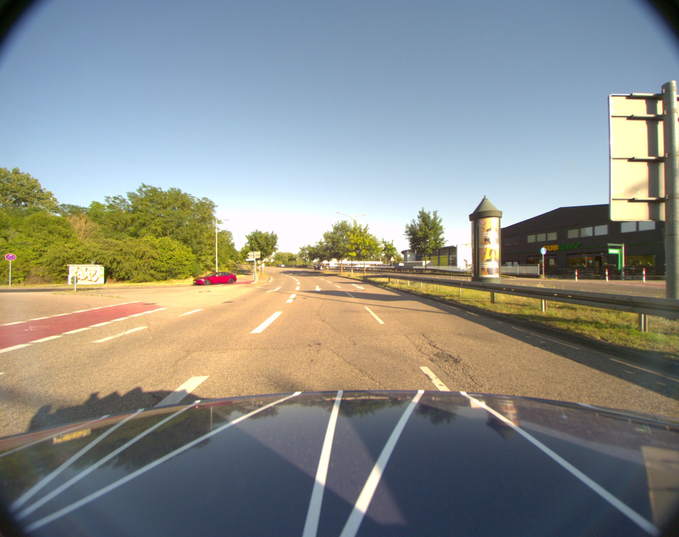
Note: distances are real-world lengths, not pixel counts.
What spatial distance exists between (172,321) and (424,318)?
8378mm

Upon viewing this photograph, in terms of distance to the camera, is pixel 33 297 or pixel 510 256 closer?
pixel 33 297

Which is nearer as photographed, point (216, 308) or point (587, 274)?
point (216, 308)

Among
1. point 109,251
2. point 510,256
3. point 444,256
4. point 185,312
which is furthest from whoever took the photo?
point 444,256

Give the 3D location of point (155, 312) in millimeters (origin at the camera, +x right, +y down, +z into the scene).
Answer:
(-7655, 1703, 9827)

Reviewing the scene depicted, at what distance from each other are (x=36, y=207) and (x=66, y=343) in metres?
79.2

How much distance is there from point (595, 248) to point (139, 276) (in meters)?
51.2

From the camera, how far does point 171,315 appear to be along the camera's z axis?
914cm

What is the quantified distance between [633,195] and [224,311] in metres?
12.9

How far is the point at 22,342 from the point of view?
5908 millimetres

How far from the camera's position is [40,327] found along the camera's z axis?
7.32 metres

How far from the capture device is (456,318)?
7329 mm

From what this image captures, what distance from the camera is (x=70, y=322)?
797 cm

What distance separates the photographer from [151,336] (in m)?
6.40

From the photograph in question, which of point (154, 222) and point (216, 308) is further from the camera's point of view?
point (154, 222)

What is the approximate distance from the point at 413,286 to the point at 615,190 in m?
10.00

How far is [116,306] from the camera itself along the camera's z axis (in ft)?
38.0

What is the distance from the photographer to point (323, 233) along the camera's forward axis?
44.5 meters

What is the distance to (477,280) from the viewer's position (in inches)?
551

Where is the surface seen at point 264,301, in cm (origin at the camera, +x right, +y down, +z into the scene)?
(-414, 161, 1288)

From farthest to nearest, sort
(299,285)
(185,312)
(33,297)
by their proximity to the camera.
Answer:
(299,285) > (33,297) > (185,312)

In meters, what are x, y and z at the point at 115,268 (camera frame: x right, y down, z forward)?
(-24.26, -0.32, 25.64)

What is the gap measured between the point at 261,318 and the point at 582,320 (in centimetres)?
935
